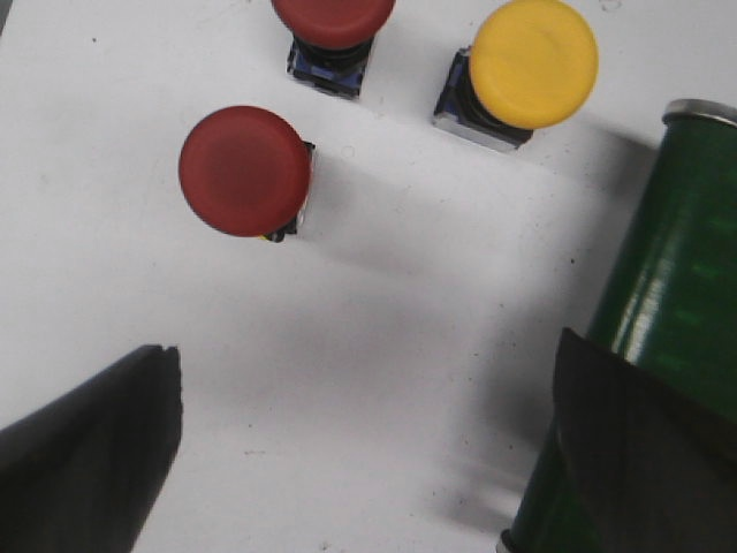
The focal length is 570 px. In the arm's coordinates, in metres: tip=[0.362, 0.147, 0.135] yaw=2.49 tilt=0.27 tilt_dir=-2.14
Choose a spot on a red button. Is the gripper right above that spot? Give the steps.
Red button: pixel (244, 161)
Where the gripper would land: (367, 303)
Error right in the image ≈ -0.038 m
Error up in the image ≈ 0.054 m
Image right, in the arm's axes = (cos(yaw), sin(yaw)) = (cos(2.49), sin(2.49)) = (-0.795, 0.606)
Image up, in the arm's axes = (-sin(yaw), cos(yaw)) = (-0.606, -0.795)
Move = error right · image right + error up · image up = -0.038 · (-0.795, 0.606) + 0.054 · (-0.606, -0.795) = (-0.003, -0.066) m
Target = tip + move = (0.362, 0.147) + (-0.003, -0.066) = (0.359, 0.081) m
Distance to move = √((-0.003)² + (-0.066)²) = 0.066 m
Lined up (within 0.02 m)? 0.066 ≥ 0.02, so no
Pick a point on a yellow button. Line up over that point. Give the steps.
Yellow button: pixel (533, 68)
Where the gripper would land: (367, 303)
Error right in the image ≈ 0.046 m
Error up in the image ≈ 0.085 m
Image right, in the arm's axes = (cos(yaw), sin(yaw)) = (cos(2.49), sin(2.49)) = (-0.795, 0.606)
Image up, in the arm's axes = (-sin(yaw), cos(yaw)) = (-0.606, -0.795)
Move = error right · image right + error up · image up = 0.046 · (-0.795, 0.606) + 0.085 · (-0.606, -0.795) = (-0.088, -0.040) m
Target = tip + move = (0.362, 0.147) + (-0.088, -0.040) = (0.274, 0.107) m
Distance to move = √((-0.088)² + (-0.040)²) = 0.097 m
Lined up already (within 0.02 m)? 0.097 ≥ 0.02, so no
